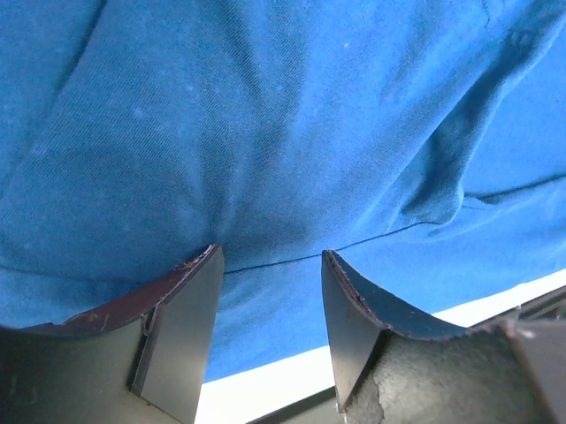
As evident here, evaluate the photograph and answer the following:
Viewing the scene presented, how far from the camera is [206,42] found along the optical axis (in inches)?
4.06

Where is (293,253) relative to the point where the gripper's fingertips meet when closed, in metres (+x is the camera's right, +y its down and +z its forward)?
(0.011, 0.000, 0.016)

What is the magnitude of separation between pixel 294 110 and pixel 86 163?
72 mm

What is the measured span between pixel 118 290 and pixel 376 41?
5.42 inches

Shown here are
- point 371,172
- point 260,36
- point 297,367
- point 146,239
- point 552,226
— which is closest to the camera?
point 260,36

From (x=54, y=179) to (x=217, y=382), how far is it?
14.5 cm

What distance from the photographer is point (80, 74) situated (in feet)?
0.312

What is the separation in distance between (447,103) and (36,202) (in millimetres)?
168

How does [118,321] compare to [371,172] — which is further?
[371,172]

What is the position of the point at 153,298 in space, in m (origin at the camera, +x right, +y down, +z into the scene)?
(-0.033, 0.021, 0.089)

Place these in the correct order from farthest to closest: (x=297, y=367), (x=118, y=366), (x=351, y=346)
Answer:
(x=297, y=367)
(x=351, y=346)
(x=118, y=366)

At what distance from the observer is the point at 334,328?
11.0 centimetres

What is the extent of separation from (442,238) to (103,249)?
192mm

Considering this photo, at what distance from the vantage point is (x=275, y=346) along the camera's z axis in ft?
0.667

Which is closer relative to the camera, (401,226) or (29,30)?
(29,30)

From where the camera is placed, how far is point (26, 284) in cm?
11.7

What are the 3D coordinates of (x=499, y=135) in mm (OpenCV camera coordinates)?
(125, -46, 198)

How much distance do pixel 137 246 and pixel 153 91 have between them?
0.057 m

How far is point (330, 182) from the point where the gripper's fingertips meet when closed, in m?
0.042

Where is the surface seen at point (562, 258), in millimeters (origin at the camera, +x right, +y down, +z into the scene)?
(264, 40, 323)

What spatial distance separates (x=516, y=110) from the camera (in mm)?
193

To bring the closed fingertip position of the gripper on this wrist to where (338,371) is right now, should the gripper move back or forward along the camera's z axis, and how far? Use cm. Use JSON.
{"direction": "back", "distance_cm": 4.4}

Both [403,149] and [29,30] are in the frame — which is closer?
[29,30]

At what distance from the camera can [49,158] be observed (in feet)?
0.332

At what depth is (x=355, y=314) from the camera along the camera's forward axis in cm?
8.1

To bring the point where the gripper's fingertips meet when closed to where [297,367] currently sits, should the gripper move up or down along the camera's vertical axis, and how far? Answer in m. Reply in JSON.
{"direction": "down", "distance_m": 0.083}

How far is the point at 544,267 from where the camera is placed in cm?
31.8
